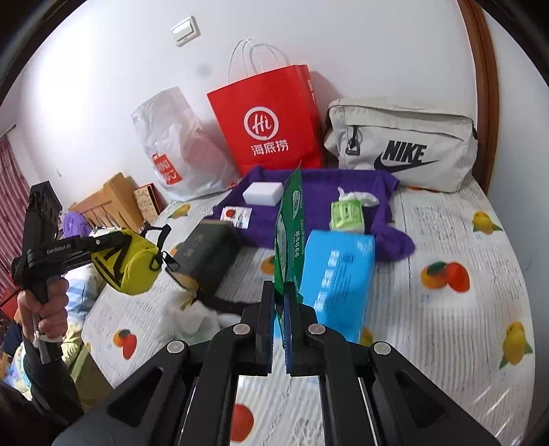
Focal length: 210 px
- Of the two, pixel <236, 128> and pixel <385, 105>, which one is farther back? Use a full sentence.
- In this photo, of pixel <236, 128> and pixel <385, 105>, the more distant one is pixel <236, 128>.
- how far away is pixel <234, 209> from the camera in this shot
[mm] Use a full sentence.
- Pixel <234, 209> sits 439 mm from the camera.
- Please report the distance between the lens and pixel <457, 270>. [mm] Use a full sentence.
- Pixel <457, 270> has a depth from the camera of 222 mm.
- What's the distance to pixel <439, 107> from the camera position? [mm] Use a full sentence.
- Pixel <439, 107> is at a depth of 281 mm.
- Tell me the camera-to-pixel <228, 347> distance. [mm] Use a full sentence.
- Pixel <228, 347> appears at a camera distance of 62 mm.
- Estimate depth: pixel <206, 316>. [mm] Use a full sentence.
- From the viewpoint of this photo, pixel <206, 316> is 249 mm away.
